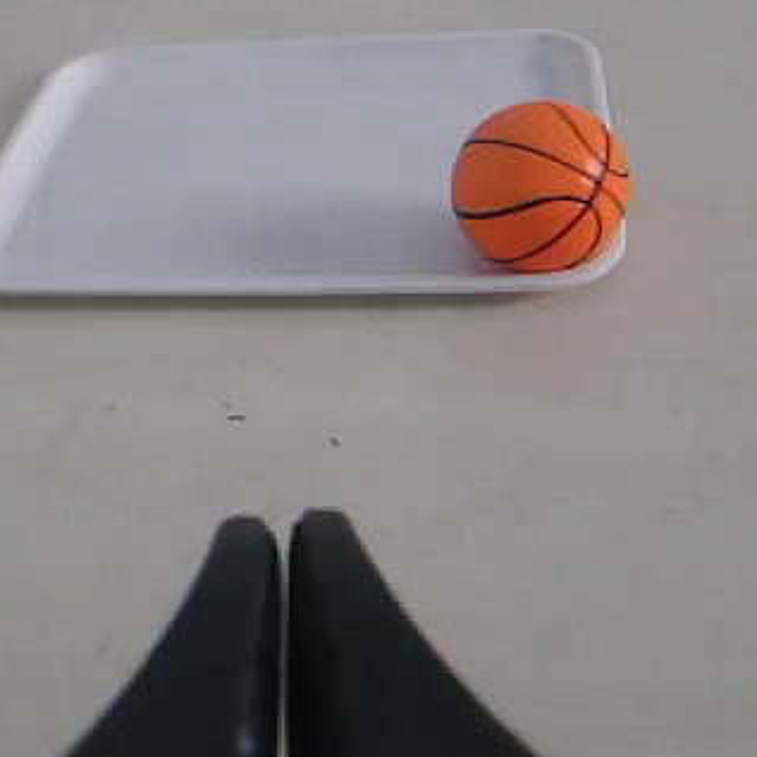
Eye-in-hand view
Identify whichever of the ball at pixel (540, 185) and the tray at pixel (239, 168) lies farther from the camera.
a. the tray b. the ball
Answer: a.
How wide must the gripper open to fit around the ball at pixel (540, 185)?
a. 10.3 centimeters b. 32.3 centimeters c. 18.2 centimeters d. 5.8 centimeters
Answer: d.
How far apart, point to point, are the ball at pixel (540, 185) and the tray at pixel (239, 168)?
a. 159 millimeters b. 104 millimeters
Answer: a.
